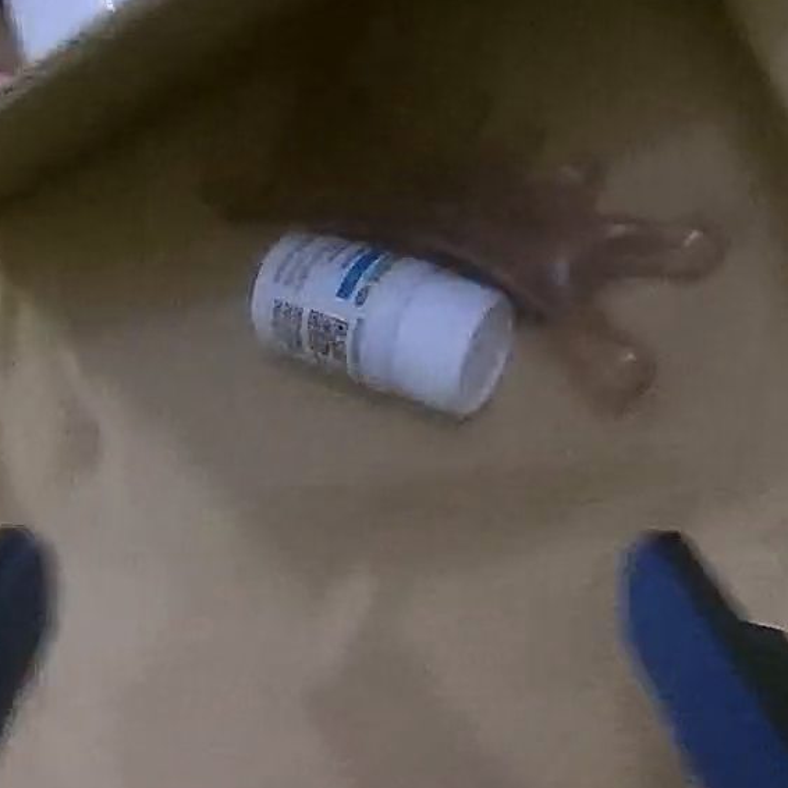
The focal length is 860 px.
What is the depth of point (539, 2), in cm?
15.5
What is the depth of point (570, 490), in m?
0.155
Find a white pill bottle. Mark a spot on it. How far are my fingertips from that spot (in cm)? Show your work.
Where the fingertips would meet: at (349, 551), depth ≈ 12.9 cm
White pill bottle: at (380, 320), depth ≈ 15.8 cm
Ahead = object depth − fingertip depth = 15.8 − 12.9 = 2.9 cm
Right of the fingertips ≈ 0.6 cm
Down from the fingertips ≈ -3.6 cm
Straight-line distance = √(ahead² + right² + down²) = √(2.9² + 0.6² + (-3.6)²) = 4.7 cm
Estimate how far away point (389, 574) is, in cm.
17.7
